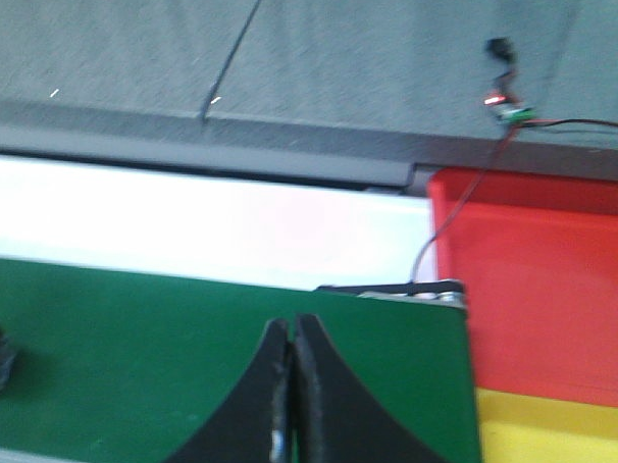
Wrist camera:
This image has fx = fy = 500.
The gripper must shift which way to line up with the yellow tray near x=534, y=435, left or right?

right

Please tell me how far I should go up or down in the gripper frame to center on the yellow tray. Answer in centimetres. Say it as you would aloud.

twenty-one centimetres down

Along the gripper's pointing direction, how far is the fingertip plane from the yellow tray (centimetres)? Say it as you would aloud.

twenty centimetres

